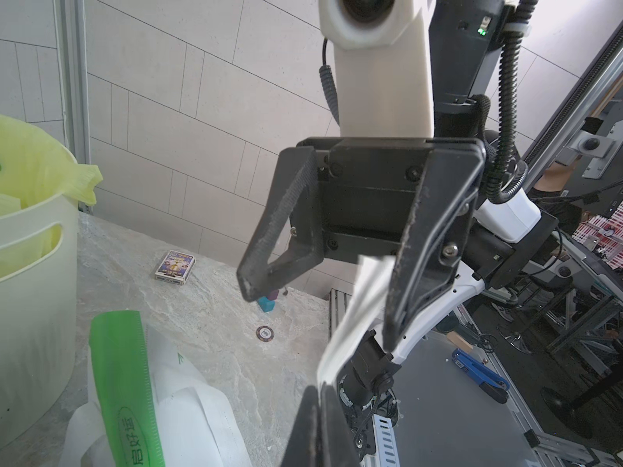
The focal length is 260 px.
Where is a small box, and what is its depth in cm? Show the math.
Position in the image: (173, 271)
Edge pixels: (162, 261), (188, 274)
Apparent span = sqrt((188 - 162)**2 + (274 - 261)**2) = 29 px
Real span ~ 6.7 cm
Distance from the camera = focal length * real span / apparent span = 260 * 6.7 / 29 = 60.1 cm
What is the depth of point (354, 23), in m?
0.123
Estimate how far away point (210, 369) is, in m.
0.469
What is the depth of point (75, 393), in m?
0.369
